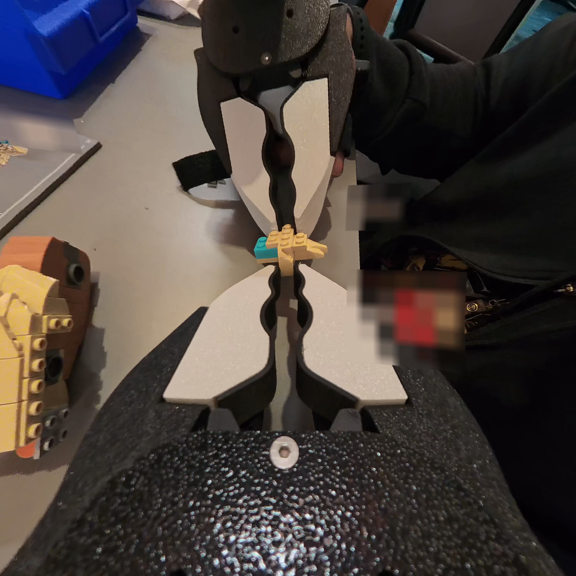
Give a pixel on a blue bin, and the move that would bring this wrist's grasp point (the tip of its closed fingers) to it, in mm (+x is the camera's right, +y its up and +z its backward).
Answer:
(62, 40), offset (-179, 187, -50)

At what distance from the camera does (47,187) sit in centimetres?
17.7

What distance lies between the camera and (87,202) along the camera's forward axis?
183mm

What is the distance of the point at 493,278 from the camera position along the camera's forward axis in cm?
22.7

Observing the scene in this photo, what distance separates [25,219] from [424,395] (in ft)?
0.832

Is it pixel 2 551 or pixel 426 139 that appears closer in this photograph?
pixel 2 551

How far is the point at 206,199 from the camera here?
20.7 centimetres

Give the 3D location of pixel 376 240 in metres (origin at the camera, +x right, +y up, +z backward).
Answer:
(0.120, 0.065, -0.329)

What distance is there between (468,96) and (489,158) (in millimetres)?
79

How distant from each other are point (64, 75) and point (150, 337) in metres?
0.258

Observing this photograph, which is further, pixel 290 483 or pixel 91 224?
pixel 91 224

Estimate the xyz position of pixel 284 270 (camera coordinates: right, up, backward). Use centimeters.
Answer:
(-0.2, 1.0, -13.8)

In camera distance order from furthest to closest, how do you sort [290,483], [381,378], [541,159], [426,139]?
[426,139] → [541,159] → [381,378] → [290,483]

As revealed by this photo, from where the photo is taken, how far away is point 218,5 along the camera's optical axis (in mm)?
133

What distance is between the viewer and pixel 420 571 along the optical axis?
0.036 m

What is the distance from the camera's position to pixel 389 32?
2.264 metres

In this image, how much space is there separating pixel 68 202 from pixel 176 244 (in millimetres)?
84

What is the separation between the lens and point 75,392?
0.130 metres
